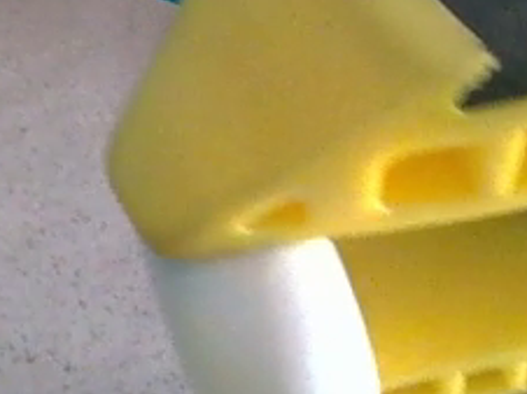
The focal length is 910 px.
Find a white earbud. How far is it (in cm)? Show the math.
Pixel: (264, 325)
Edges: (192, 385), (365, 328)
Apparent size = √((365 − 192)² + (385 − 328)²) = 182 px
Real size ≈ 2.0 cm
Depth = focal length × real size ÷ apparent size = 910 × 2.0 ÷ 182 = 10.0 cm
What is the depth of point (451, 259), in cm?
13.9
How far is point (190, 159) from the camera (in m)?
0.090
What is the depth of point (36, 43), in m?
0.705
